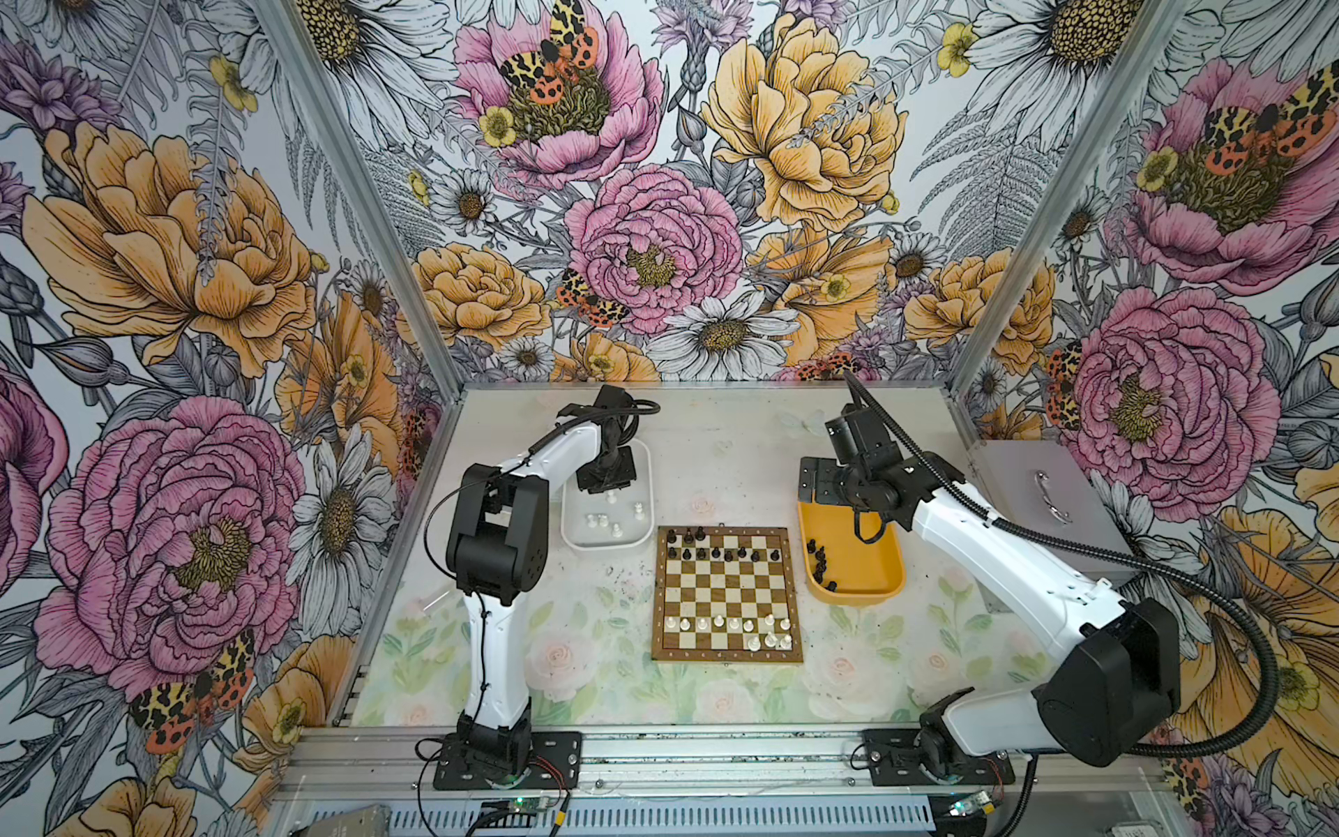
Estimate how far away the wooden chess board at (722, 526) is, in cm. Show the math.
Actual size ≈ 23.2 cm
Edge pixels: (659, 526), (784, 525)
Size in the image = √((784 − 659)² + (526 − 525)²) = 125 px
Focal length ≈ 530 px
Depth = focal length × actual size ÷ size in the image = 530 × 23.2 ÷ 125 = 98.4 cm
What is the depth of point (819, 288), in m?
1.097
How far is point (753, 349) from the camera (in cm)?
122.1
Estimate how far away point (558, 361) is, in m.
1.245
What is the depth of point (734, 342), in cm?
120.1
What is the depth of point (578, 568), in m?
0.945
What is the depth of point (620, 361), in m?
1.242
